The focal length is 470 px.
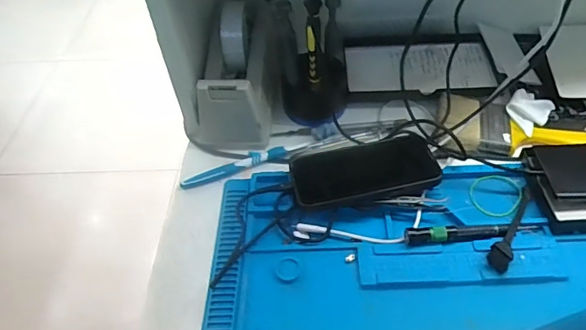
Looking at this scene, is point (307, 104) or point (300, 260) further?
point (307, 104)

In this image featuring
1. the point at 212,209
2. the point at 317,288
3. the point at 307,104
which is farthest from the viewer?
the point at 307,104

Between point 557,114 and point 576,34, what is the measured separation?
0.188 metres

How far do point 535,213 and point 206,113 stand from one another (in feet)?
1.180

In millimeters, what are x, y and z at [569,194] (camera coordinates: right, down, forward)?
(275, 30, 446)

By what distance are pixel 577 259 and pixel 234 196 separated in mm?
342

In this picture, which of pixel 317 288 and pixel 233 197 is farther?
pixel 233 197

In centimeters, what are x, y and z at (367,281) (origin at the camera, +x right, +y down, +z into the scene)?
(6.8, 10.6, 42.7)

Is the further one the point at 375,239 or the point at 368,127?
the point at 368,127

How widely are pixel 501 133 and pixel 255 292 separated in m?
0.320

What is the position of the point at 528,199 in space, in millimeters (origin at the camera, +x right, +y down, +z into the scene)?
(241, 36, 462)

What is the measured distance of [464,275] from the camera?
0.421 m

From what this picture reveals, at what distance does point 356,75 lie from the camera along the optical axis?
0.596 meters

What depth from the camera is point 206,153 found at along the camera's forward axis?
0.546m

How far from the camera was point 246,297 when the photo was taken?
42.9 cm

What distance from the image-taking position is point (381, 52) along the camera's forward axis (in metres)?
0.631

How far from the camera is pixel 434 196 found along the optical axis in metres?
0.479

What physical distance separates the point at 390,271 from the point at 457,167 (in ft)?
0.480

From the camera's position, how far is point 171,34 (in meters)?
0.474

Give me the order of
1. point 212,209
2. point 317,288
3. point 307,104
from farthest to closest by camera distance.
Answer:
point 307,104 → point 212,209 → point 317,288

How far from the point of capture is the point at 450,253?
0.435 meters

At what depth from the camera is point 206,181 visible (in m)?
0.516

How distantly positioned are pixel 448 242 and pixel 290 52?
26.1 centimetres
